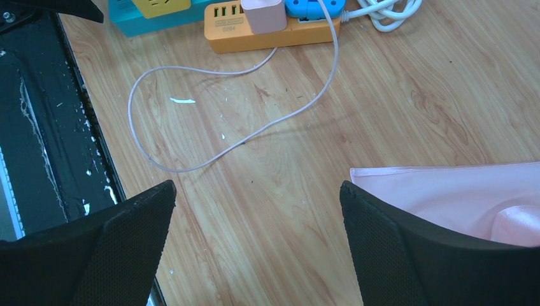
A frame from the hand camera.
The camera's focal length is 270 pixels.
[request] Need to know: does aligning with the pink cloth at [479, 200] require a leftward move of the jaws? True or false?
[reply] false
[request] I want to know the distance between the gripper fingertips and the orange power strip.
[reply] around 23.1 centimetres
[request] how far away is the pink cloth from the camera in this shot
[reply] around 28.2 centimetres
